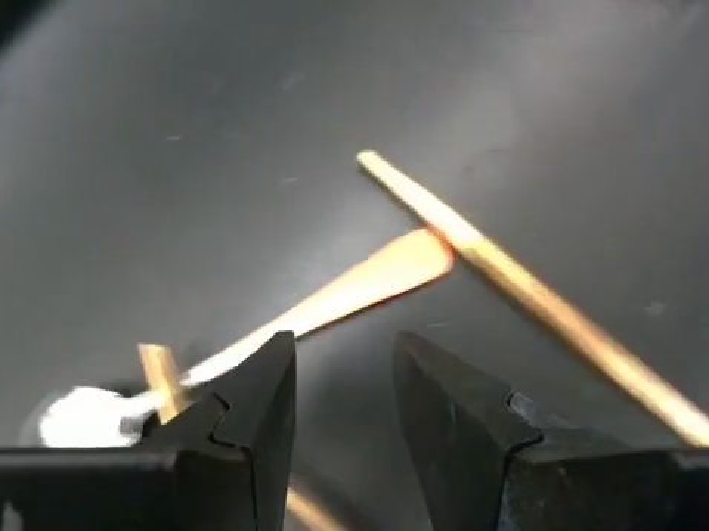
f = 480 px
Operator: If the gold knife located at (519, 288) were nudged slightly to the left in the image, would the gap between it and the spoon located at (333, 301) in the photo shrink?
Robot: yes
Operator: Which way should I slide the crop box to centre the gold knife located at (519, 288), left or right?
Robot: right
